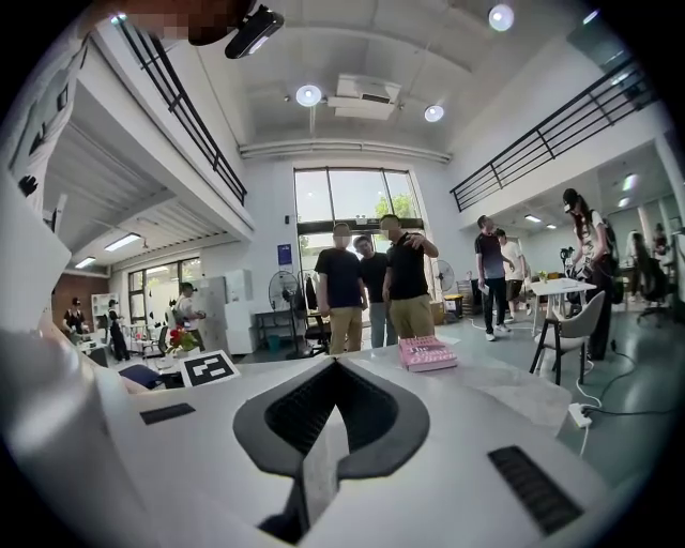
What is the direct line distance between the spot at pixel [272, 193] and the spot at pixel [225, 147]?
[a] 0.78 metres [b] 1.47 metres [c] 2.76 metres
b
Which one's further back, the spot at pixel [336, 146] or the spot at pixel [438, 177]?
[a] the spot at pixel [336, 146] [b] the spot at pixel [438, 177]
b
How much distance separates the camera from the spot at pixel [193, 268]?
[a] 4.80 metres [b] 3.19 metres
b
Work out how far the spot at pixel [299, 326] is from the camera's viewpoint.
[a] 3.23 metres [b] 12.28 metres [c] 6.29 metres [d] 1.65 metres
a
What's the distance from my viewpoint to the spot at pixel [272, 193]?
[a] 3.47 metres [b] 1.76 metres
a
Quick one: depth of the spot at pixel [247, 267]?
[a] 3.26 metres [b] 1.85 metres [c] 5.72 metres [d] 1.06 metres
a
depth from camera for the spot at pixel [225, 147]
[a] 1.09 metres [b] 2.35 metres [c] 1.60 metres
b
